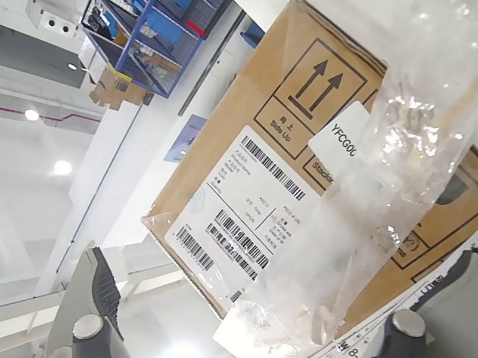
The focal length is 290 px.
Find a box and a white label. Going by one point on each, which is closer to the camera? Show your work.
Box: pixel (111, 90), depth ~ 280.4 cm
White label: pixel (251, 202), depth ~ 16.8 cm
Depths: 16.8 < 280.4
Closer to the camera: white label
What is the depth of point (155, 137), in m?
3.335
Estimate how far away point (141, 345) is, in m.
4.518
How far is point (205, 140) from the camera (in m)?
0.175
